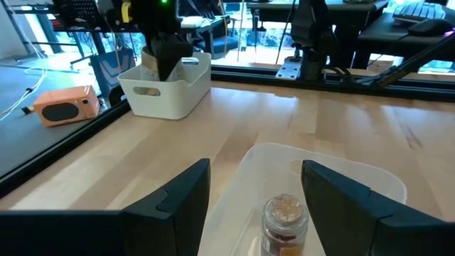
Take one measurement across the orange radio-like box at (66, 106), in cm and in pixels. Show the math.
Actual size: about 35.5 cm
Endpoints: (63, 89), (69, 123)
Apparent size = sqrt((69 - 63)^2 + (123 - 89)^2) = 35 px
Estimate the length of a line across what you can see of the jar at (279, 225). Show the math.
Actual size: about 3.8 cm
Endpoints: (262, 225), (307, 225)
Apparent size = 307 - 262 = 45 px
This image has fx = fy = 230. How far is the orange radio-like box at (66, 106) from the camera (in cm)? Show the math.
Depth = focal length * actual size / apparent size = 230 * 35.5 / 35 = 233.3 cm
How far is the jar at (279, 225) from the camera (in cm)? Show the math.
Depth = focal length * actual size / apparent size = 230 * 3.8 / 45 = 19.4 cm
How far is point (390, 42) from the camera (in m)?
0.700
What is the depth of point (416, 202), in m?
0.269
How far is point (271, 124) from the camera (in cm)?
42.7
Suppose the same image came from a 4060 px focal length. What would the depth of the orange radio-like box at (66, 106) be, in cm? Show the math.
Depth = focal length * actual size / apparent size = 4060 * 35.5 / 35 = 4118.0 cm
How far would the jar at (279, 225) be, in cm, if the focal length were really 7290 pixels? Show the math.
Depth = focal length * actual size / apparent size = 7290 * 3.8 / 45 = 615.6 cm
